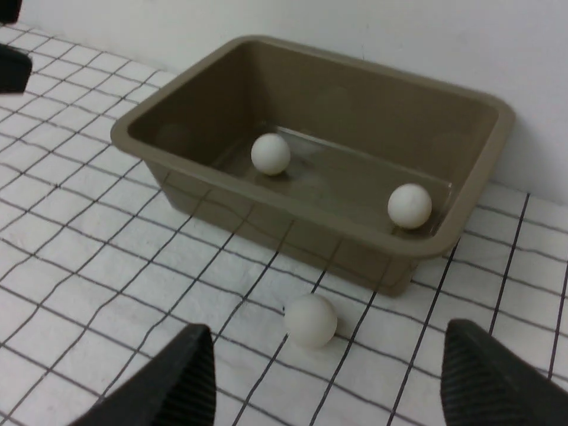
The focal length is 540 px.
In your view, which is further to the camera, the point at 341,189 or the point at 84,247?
the point at 341,189

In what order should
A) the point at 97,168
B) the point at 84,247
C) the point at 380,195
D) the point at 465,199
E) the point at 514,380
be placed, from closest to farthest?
the point at 514,380
the point at 465,199
the point at 84,247
the point at 380,195
the point at 97,168

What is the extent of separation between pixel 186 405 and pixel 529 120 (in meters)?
0.48

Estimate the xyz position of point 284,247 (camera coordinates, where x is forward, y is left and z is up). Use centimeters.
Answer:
(46.6, -0.1, -3.0)

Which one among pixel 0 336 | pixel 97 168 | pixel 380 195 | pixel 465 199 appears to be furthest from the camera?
pixel 97 168

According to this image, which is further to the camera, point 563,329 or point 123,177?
point 123,177

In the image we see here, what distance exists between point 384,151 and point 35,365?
377mm

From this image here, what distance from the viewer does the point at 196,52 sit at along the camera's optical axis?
0.67 m

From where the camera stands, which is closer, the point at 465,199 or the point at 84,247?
the point at 465,199

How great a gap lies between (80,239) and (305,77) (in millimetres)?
275

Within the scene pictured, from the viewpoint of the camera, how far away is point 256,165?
0.56 meters

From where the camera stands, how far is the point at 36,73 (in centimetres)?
75.3

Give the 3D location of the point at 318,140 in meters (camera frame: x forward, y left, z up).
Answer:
(0.603, -0.038, 0.082)

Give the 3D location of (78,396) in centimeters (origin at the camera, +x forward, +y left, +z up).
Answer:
(38.8, 14.5, -13.0)

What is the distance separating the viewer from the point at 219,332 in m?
0.42

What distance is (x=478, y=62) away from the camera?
0.49 metres

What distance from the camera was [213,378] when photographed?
0.12m

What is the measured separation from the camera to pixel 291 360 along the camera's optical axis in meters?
0.40

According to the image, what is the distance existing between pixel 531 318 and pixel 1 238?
0.47 meters

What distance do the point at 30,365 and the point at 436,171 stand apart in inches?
15.92

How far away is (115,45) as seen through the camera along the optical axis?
2.460ft

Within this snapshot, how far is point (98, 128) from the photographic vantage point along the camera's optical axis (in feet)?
2.10

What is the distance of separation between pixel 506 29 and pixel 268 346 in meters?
0.33
